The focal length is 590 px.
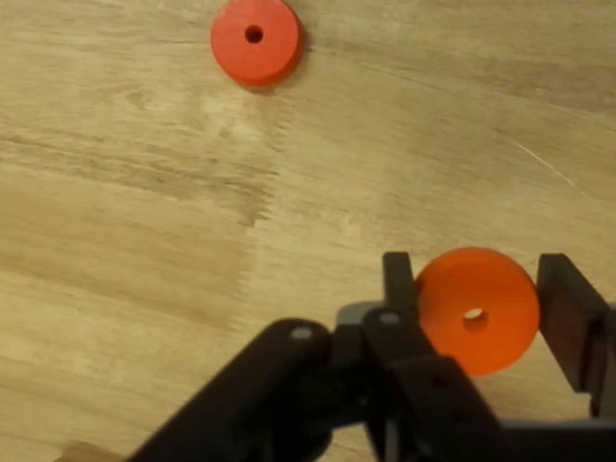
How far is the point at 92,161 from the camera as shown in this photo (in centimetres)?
26.0

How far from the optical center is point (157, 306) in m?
0.257

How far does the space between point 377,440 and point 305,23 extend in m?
0.184

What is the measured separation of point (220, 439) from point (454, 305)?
0.083m

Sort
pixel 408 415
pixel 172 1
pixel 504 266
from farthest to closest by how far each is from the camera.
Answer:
pixel 172 1
pixel 504 266
pixel 408 415

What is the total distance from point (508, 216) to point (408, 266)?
0.103 m

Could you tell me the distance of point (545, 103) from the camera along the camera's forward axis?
23.3 cm

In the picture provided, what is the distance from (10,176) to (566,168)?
0.235 m

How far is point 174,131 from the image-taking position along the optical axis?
0.838ft

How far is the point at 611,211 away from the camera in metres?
0.230

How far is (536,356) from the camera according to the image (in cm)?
23.5

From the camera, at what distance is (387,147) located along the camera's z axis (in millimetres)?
243

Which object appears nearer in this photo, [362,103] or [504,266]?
[504,266]

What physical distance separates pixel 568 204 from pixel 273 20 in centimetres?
14.1

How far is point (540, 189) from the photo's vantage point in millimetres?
234

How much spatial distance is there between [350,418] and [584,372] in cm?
5.6

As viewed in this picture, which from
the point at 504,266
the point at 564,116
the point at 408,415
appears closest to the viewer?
the point at 408,415

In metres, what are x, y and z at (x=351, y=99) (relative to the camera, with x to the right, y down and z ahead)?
(0.018, -0.055, 0.245)

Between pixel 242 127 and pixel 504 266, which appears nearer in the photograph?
pixel 504 266

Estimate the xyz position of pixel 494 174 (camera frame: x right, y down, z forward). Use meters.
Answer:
(0.077, -0.023, 0.237)

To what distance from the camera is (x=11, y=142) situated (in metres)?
0.265

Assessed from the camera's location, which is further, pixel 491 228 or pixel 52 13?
pixel 52 13

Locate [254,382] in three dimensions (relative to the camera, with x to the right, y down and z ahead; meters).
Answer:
(-0.009, 0.026, 0.105)
